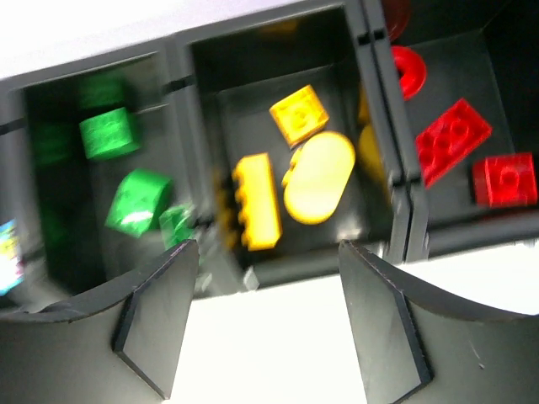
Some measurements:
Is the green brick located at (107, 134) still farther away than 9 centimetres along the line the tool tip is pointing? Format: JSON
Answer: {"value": true}
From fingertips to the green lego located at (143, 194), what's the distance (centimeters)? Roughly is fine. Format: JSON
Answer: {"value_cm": 15}
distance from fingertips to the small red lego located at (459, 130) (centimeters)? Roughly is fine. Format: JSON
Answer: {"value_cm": 19}
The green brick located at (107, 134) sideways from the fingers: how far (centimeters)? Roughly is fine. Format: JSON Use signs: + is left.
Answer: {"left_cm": 13}
